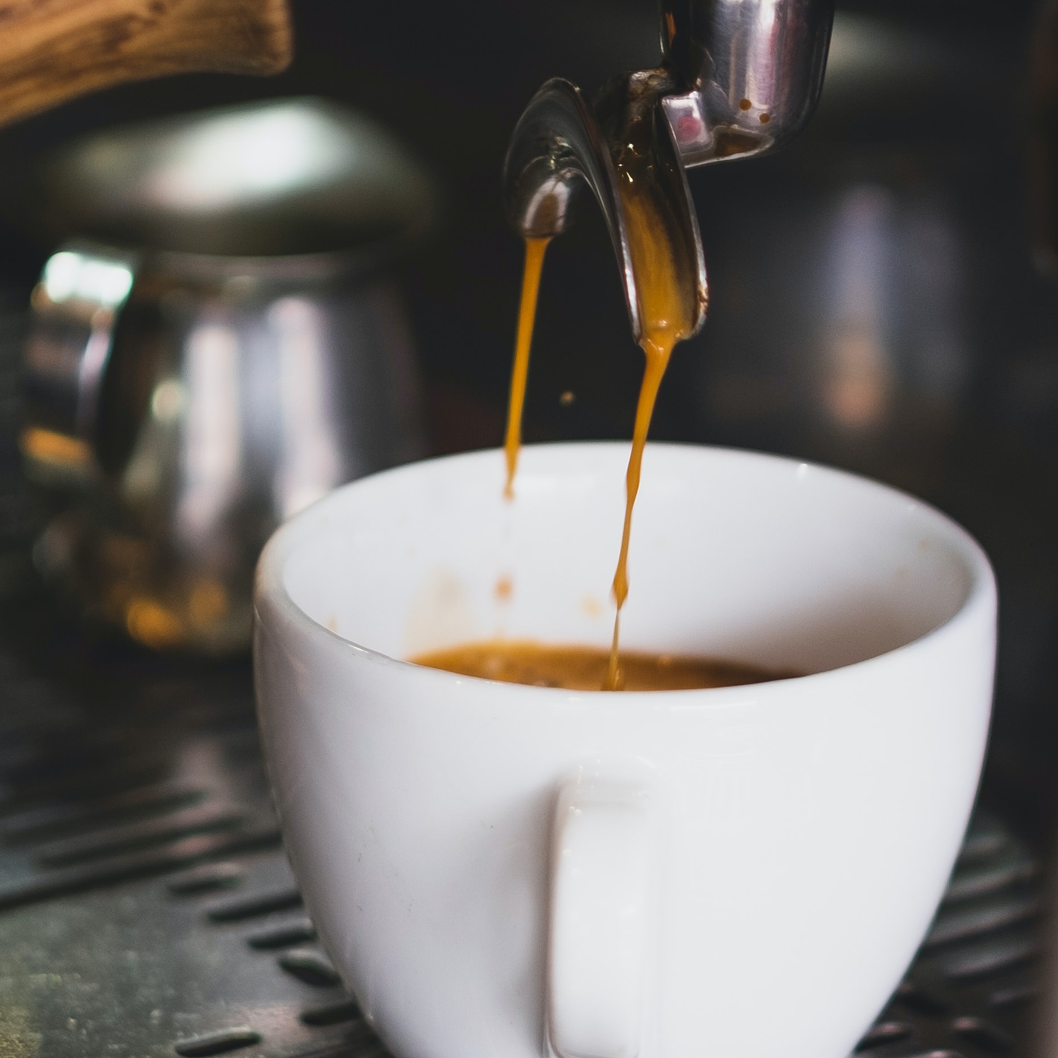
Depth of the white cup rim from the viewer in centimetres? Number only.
45.2
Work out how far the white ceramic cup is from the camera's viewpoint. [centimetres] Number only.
44.7
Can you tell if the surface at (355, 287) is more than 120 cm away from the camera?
No.
